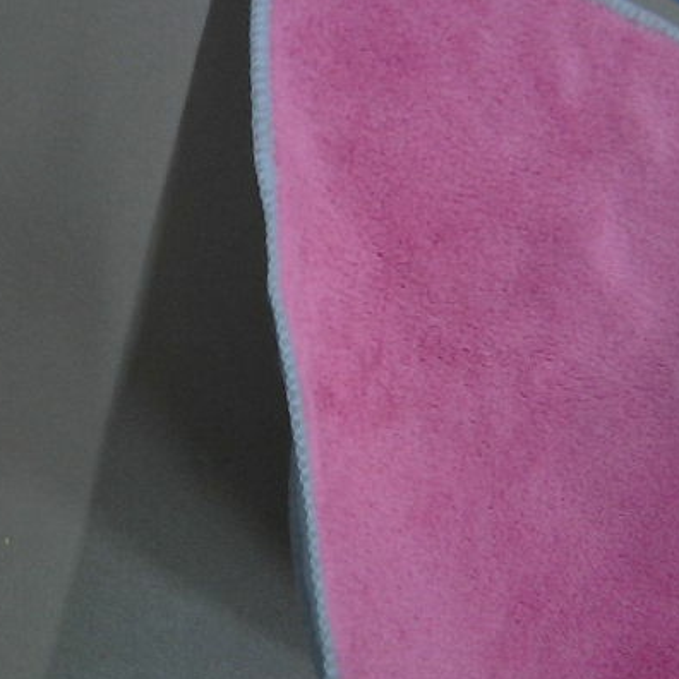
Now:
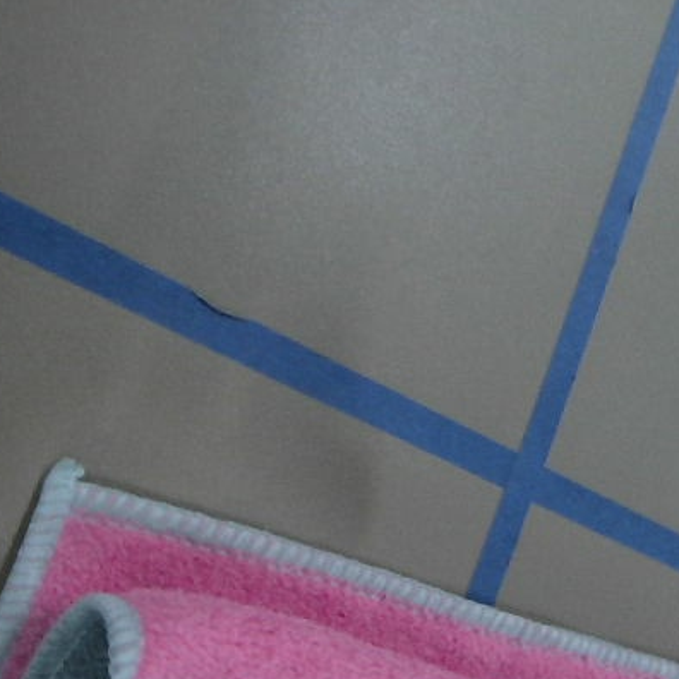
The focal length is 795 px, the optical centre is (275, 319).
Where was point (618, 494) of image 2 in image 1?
out of view
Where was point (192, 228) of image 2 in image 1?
out of view
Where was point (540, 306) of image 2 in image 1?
out of view
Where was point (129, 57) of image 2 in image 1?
out of view
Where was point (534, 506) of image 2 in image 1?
out of view
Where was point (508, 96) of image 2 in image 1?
out of view
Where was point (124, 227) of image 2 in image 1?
out of view
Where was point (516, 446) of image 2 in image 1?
out of view
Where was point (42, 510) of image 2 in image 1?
out of view
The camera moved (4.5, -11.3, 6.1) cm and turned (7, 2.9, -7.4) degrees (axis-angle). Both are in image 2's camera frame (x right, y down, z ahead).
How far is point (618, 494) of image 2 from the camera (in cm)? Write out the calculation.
Same point in image 1: out of view, so can't triangulate
Depth: about 22.5 cm
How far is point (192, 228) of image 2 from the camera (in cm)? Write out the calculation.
Same point in image 1: out of view, so can't triangulate
Depth: about 17.5 cm
